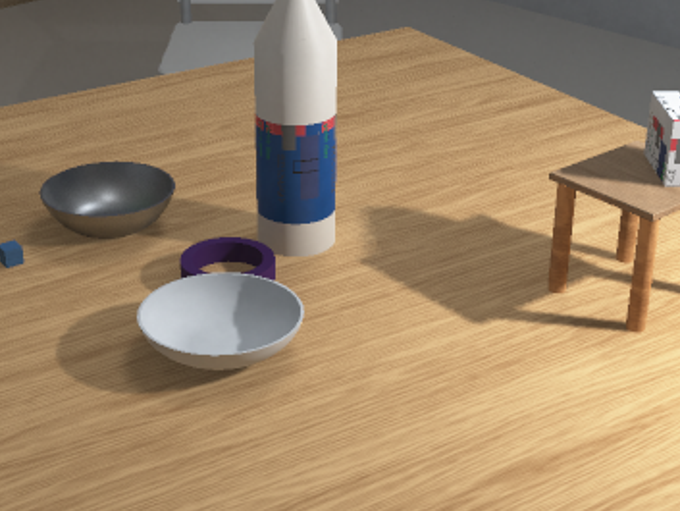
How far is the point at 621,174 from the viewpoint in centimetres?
130.5

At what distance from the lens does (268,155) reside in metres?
1.382

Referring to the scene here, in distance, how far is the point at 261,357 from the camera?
1188 millimetres

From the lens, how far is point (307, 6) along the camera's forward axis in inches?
52.18

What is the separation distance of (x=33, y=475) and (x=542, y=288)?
0.576 metres

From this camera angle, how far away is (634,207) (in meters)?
1.237

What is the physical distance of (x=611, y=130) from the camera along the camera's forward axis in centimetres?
177.3

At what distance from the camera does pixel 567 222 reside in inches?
52.08

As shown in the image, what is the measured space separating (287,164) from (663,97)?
39.0 cm

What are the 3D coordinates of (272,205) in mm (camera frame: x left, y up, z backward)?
(74, 55, -1406)

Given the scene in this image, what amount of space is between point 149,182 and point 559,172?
497mm

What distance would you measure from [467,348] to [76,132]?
0.737 metres

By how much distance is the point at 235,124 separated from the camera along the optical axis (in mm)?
1781

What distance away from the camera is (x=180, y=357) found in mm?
1178

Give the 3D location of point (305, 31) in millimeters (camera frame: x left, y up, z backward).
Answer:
(36, 229, -1323)

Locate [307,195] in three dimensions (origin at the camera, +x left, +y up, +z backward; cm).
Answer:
(3.5, 6.5, -139.5)
